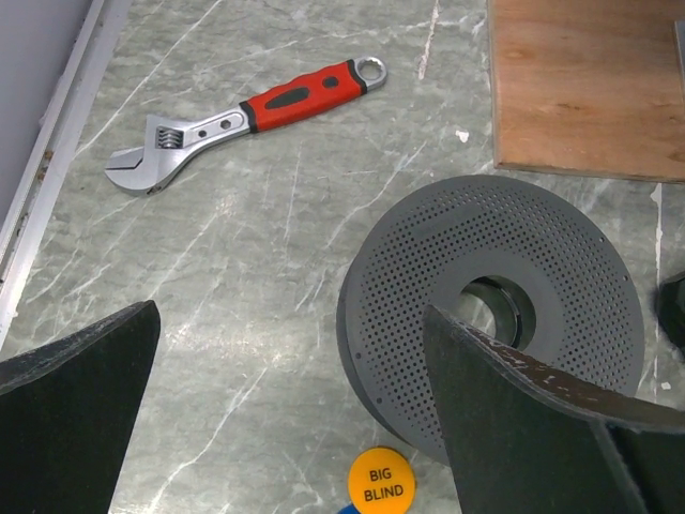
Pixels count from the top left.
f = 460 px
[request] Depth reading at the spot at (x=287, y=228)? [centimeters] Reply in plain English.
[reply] The camera sees the spot at (x=287, y=228) at a depth of 38 centimeters.
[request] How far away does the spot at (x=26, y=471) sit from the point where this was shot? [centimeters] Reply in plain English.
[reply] From the lens, the spot at (x=26, y=471) is about 8 centimeters away.
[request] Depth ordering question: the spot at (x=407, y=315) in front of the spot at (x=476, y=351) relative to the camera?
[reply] nope
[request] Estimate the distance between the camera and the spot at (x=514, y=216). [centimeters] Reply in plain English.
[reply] The camera is separated from the spot at (x=514, y=216) by 33 centimeters.
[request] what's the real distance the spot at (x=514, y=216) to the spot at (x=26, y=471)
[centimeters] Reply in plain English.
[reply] A straight line from the spot at (x=514, y=216) to the spot at (x=26, y=471) would be 31 centimeters long.
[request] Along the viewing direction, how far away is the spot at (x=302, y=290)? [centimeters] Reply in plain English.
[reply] From the lens, the spot at (x=302, y=290) is about 37 centimeters away.
